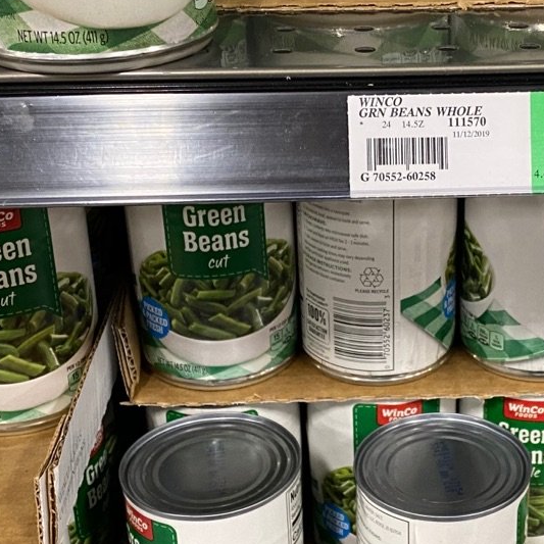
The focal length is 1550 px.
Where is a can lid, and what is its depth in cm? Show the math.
Location: (210, 466)
Edge pixels: (121, 479), (301, 452)
Size in pixels = √((301 − 121)² + (479 − 452)²) = 182 px
True size ≈ 7.7 cm
Depth = focal length × true size / size in pixels = 1550 × 7.7 / 182 = 65.6 cm
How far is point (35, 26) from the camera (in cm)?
49.2
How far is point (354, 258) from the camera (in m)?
0.652
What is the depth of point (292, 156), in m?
0.493
